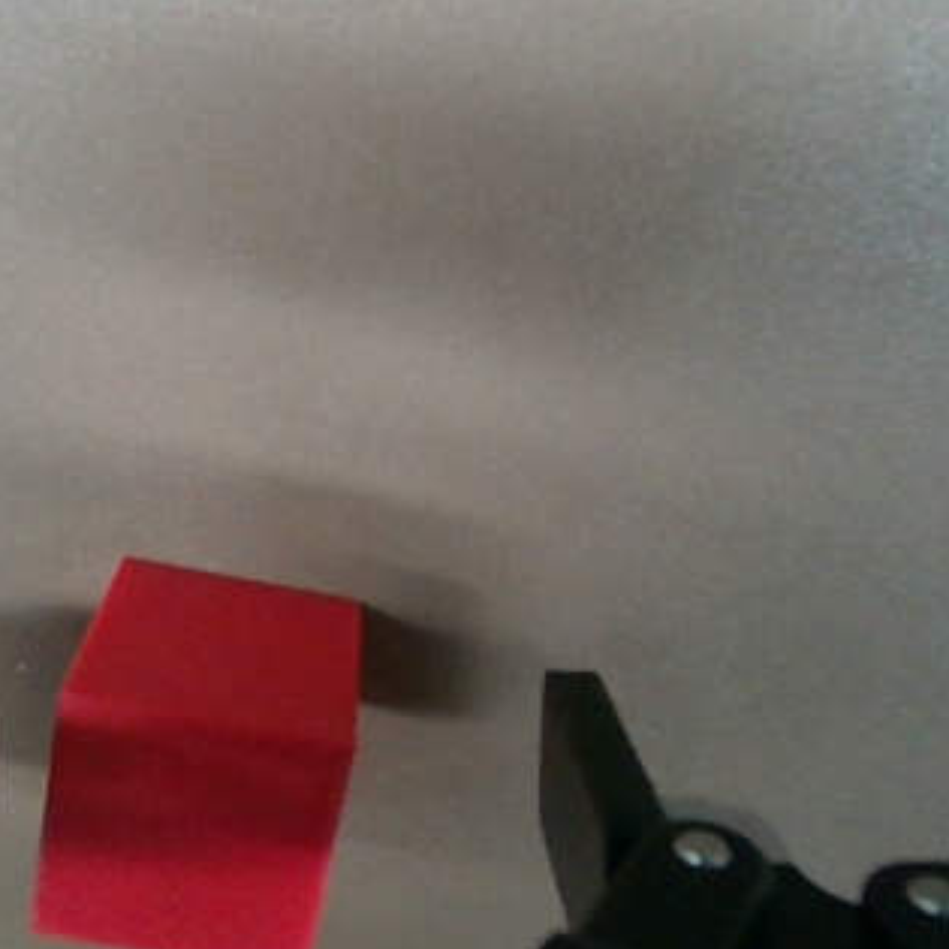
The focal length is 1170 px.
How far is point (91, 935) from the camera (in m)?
0.138
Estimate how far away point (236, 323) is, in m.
0.153
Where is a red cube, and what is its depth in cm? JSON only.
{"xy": [194, 766], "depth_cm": 13.3}
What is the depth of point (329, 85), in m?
0.145
